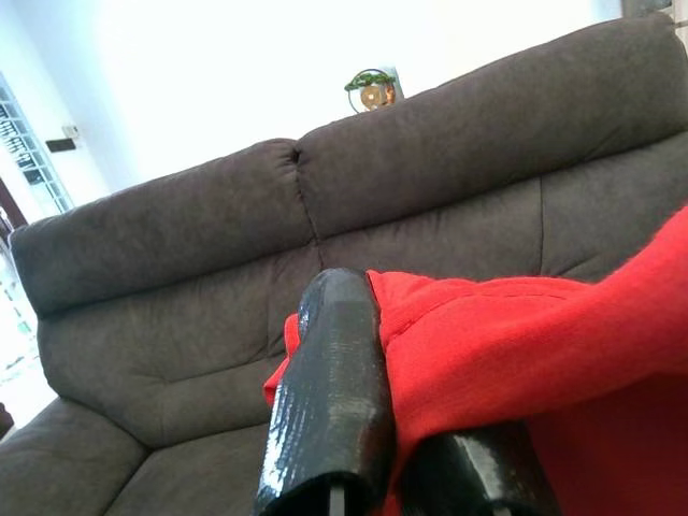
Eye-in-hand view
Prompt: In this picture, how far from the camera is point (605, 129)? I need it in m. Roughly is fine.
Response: 0.72

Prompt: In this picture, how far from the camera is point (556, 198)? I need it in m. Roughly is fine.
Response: 0.75

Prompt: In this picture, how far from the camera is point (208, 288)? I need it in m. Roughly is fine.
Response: 0.88

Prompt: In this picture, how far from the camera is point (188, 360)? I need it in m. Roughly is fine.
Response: 0.87

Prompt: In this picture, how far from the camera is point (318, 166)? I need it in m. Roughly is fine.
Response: 0.81

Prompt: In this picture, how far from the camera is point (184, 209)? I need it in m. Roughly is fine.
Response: 0.84

